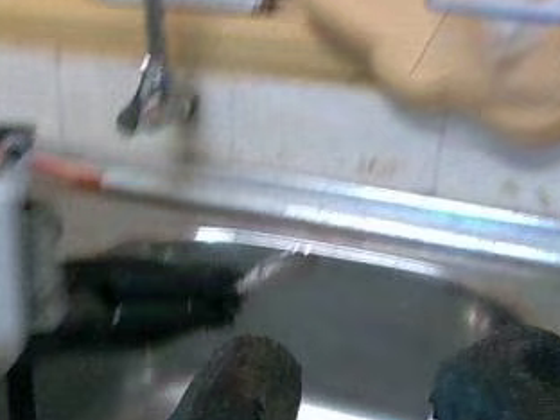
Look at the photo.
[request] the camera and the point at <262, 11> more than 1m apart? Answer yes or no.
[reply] No.
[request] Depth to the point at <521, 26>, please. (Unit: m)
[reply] The distance between the lens and the point at <521, 26> is 0.52m.
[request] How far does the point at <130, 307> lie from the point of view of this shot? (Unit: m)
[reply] Relative to the camera, the point at <130, 307> sits at a depth of 0.24m.
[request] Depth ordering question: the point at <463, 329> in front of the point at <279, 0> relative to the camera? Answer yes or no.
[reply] Yes.
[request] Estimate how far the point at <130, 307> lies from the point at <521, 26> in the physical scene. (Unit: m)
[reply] The point at <521, 26> and the point at <130, 307> are 0.39m apart.
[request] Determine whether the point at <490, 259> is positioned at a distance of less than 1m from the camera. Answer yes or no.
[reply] Yes.
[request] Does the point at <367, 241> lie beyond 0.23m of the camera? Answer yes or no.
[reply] Yes.
